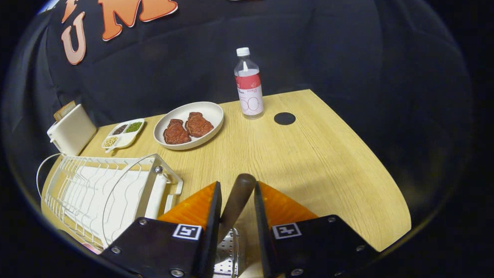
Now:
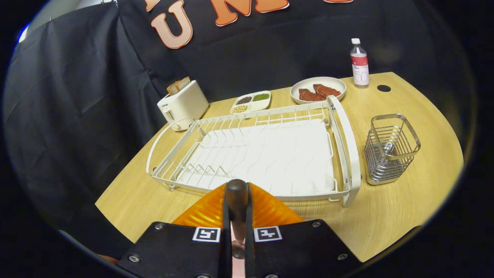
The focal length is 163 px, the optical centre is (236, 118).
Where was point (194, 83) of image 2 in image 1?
[78, 108]
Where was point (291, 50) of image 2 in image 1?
[173, 66]
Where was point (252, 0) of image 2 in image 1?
[138, 8]
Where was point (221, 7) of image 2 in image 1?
[109, 19]
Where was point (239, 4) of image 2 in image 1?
[125, 13]
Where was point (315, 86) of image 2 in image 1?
[191, 115]
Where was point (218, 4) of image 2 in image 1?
[108, 15]
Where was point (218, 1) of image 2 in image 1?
[109, 11]
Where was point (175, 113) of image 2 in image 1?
[59, 143]
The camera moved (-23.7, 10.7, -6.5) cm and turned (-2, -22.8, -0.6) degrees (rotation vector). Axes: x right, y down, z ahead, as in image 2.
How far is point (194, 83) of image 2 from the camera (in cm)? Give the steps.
Same point in image 1: (78, 108)
Lens distortion: too large to triangulate
Depth by eye ≈ 66.7 cm
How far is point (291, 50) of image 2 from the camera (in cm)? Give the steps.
Same point in image 1: (173, 66)
Lens distortion: too large to triangulate
Depth by eye ≈ 60.6 cm
